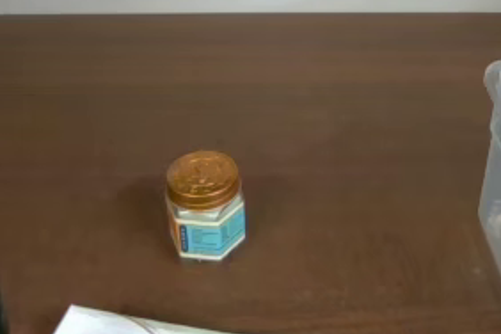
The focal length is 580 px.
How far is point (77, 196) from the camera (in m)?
0.371
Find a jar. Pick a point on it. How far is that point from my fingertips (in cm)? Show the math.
Where the fingertips would meet: pixel (283, 300), depth ≈ 9.5 cm
Jar: pixel (203, 174), depth ≈ 31.0 cm
Forward = object depth - fingertip depth = 31.0 - 9.5 = 21.5 cm
Right of the fingertips ≈ -4.5 cm
Down from the fingertips ≈ 0.9 cm
Straight-line distance = √(forward² + right² + down²) = √(21.5² + (-4.5)² + 0.9²) = 22.0 cm
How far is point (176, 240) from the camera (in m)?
0.318
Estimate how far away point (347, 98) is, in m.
0.476
